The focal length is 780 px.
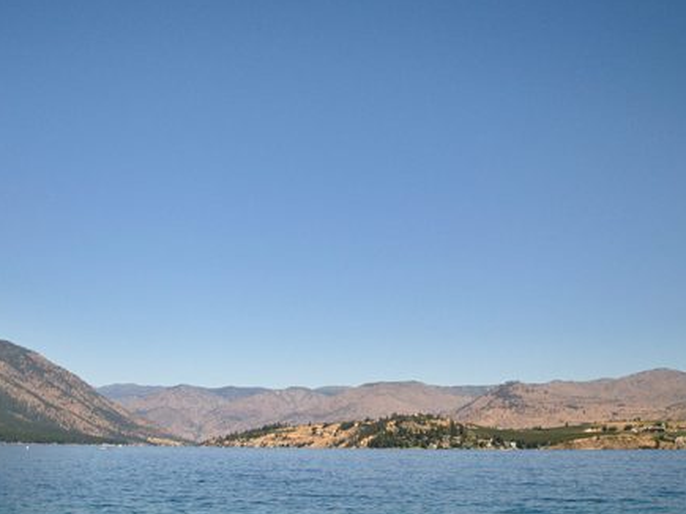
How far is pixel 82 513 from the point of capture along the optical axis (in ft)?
239

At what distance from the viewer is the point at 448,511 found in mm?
77937

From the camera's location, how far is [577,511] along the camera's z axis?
79.0 metres

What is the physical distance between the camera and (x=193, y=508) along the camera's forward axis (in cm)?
7977
